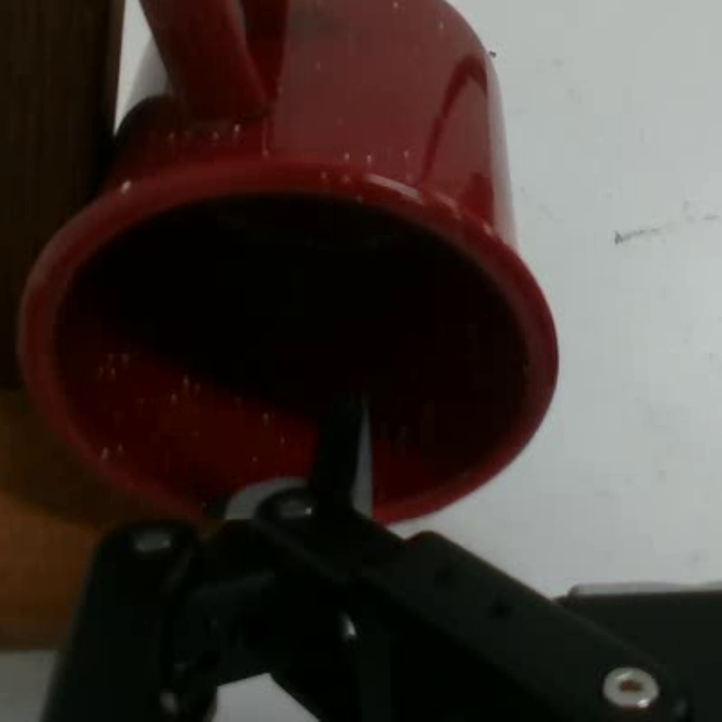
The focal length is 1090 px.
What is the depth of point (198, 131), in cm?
18.7
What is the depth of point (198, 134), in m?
0.185
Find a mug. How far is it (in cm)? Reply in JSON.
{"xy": [288, 247], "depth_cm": 29.2}
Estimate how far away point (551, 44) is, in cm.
45.7
